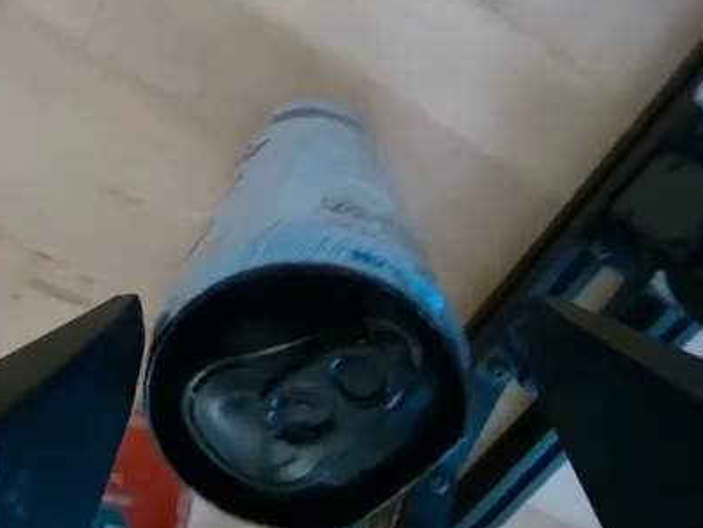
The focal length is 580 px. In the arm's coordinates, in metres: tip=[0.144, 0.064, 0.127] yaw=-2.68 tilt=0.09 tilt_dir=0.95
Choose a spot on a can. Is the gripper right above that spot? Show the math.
Can: at (309, 387)
Spot straight below the gripper: (347, 320)
Offset right in the image ≈ -0.007 m
Offset up in the image ≈ -0.004 m
Image right, in the arm's axes = (cos(yaw), sin(yaw)) = (cos(-2.68), sin(-2.68)) = (-0.895, -0.445)
Image up, in the arm's axes = (-sin(yaw), cos(yaw)) = (0.445, -0.895)
Move = offset right * image right + offset up * image up = -0.007 * (-0.895, -0.445) + (-0.004) * (0.445, -0.895) = (0.004, 0.007) m
Target = tip + move = (0.144, 0.064) + (0.004, 0.007) = (0.148, 0.071) m
Distance to move = sqrt(0.004^2 + 0.007^2) = 0.008 m
Lined up (within 0.02 m)? 0.008 < 0.02, so yes
